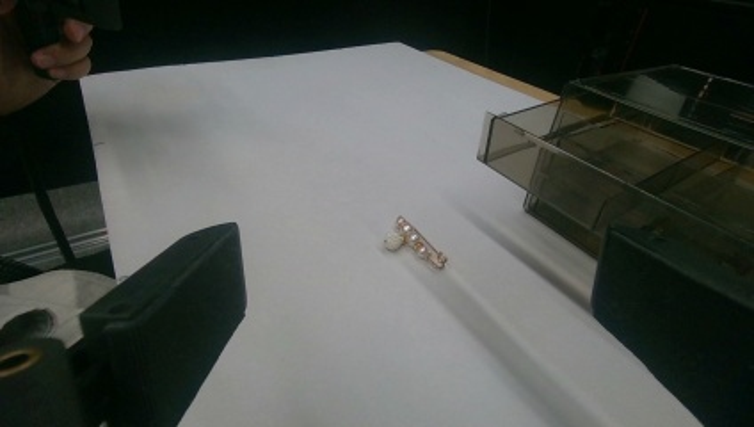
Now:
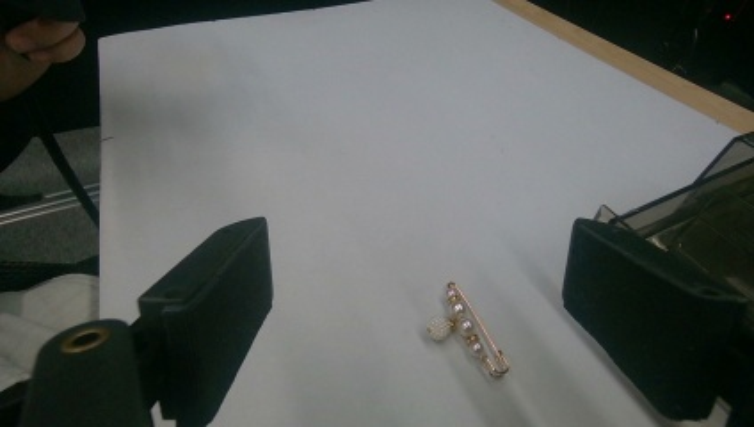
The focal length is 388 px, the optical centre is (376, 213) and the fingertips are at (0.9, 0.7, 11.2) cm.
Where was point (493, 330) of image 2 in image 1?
[433, 240]
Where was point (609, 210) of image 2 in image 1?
[490, 114]
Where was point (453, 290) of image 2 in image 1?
[402, 219]
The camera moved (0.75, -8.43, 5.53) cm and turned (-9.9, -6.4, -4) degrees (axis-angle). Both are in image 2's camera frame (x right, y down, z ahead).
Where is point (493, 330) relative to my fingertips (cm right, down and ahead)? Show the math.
Same point in image 1: (433, 240)
Lens distortion: small
Without the rotation = (433, 240) rotated by (9.9, 6.4, 4) degrees = (479, 178)
Parallax in y = 178 - 330 = -152 px
Pixels from centre = 178 - 213 = -35 px
Depth = (focal length * move down - pixels from centre * move ahead) / parallax = (388 * (-8.43) - (-35) * 5.53) / (-152) = (-3270.84 - (-193.55)) / (-152) = -3077.29 / (-152) = 20.2 cm
Right of the camera = (x - centre x) * depth / focal length = (493 - 376) * 20.2 / 388 = 6.1 cm
Down from the camera = (y - centre y) * depth / focal length = (330 - 213) * 20.2 / 388 = 6.1 cm
From the fingertips = (right, down, depth) - fingertips = (6.1, 6.1, 20.2) - (0.9, 0.7, 11.2) = (5.2, 5.4, 9.0) cm
Between the fingers? no
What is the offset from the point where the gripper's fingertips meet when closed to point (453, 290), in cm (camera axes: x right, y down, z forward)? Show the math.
Same point in image 1: (402, 219)
Lens distortion: small
Without the rotation = (402, 219) rotated by (9.9, 6.4, 4) degrees = (449, 154)
Parallax in y = 154 - 290 = -136 px
Pixels from centre = 154 - 213 = -59 px
Depth = (focal length * move down - pixels from centre * move ahead) / parallax = (388 * (-8.43) - (-59) * 5.53) / (-136) = (-3270.84 - (-326.27)) / (-136) = -2944.57 / (-136) = 21.7 cm
Right of the camera = (x - centre x) * depth / focal length = (453 - 376) * 21.7 / 388 = 4.3 cm
Down from the camera = (y - centre y) * depth / focal length = (290 - 213) * 21.7 / 388 = 4.3 cm
From the fingertips = (right, down, depth) - fingertips = (4.3, 4.3, 21.7) - (0.9, 0.7, 11.2) = (3.4, 3.6, 10.5) cm
Between the fingers? no
